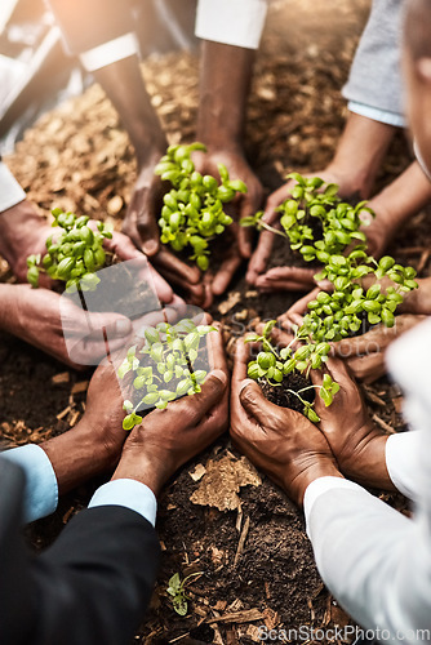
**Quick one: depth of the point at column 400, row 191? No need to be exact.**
around 113 centimeters

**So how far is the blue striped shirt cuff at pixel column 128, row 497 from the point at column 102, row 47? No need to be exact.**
around 71 centimeters

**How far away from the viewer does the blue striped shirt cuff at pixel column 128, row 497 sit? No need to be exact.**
around 89 centimeters

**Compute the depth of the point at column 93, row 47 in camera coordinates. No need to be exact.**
around 117 centimeters

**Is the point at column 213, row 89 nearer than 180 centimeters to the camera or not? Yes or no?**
yes

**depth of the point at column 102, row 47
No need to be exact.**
around 117 centimeters

